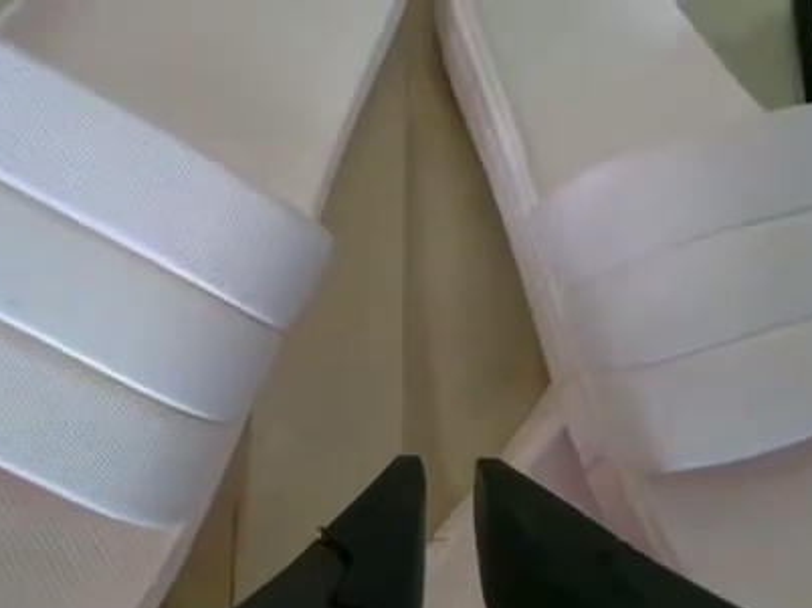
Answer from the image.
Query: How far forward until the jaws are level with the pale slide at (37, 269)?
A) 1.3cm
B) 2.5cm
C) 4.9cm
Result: B)
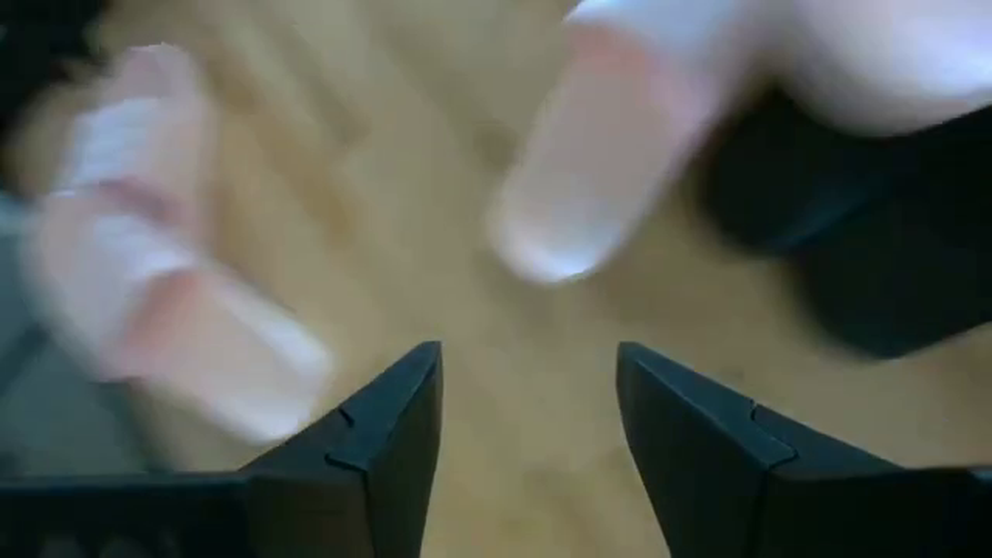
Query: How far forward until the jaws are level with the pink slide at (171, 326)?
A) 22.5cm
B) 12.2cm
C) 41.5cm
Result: A)
